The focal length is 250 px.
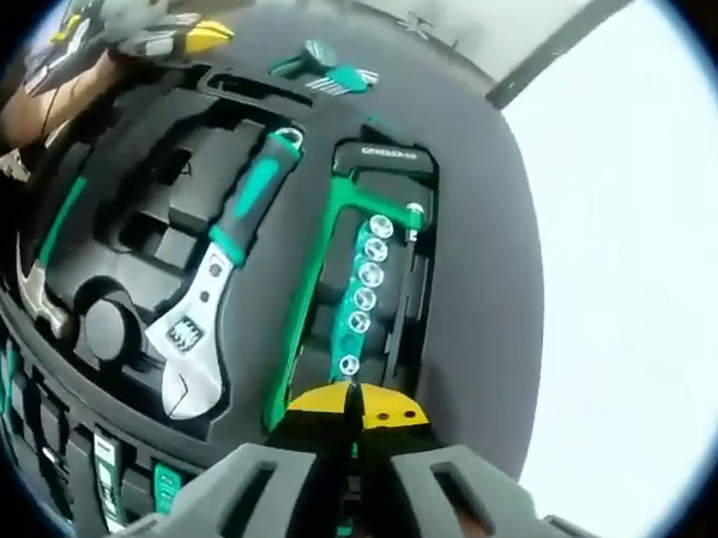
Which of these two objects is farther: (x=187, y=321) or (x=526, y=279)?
(x=526, y=279)

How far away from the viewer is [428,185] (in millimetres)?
210

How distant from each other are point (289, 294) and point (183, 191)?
92 millimetres

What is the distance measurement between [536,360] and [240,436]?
0.34m

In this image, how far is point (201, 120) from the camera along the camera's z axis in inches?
5.66

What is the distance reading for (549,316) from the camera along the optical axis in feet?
0.93

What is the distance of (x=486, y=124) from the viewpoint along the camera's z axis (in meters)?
0.40

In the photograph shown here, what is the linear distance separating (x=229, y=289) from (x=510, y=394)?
28.2 cm

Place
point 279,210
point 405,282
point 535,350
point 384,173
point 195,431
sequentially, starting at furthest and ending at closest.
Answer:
point 535,350
point 384,173
point 405,282
point 279,210
point 195,431

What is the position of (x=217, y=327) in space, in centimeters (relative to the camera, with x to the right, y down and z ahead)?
(-7.2, 3.0, 11.3)

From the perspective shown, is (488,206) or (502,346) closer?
(502,346)

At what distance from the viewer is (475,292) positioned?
0.763ft

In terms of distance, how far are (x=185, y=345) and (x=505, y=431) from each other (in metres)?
0.30

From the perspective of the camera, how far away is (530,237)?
1.068ft

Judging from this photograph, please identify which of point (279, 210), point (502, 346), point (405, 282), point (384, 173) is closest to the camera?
point (279, 210)

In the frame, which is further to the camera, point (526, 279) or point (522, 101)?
point (522, 101)

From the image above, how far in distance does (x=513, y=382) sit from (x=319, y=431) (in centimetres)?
25.2

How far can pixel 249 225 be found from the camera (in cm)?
13.4

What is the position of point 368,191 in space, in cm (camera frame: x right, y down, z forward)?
(0.7, -5.8, 18.1)

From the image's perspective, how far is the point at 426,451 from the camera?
0.191 ft

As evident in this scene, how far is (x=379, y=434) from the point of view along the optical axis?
0.07 meters

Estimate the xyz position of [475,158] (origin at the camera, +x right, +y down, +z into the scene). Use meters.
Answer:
(0.173, -0.164, 0.323)

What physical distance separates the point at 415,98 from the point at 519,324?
0.35m
